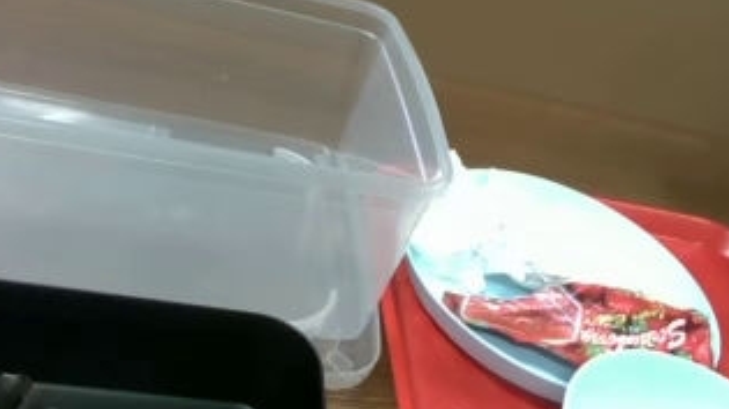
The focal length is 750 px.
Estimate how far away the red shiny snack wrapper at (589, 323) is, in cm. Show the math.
Real size ≈ 12.4 cm
Edges: (465, 321), (708, 325)
Size in the image = sqrt((708 - 465)^2 + (325 - 321)^2) = 243 px
Depth = focal length * real size / size in the image = 750 * 12.4 / 243 = 38.3 cm
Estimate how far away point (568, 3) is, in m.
0.65
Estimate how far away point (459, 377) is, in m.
0.34
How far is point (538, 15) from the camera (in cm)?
64.5
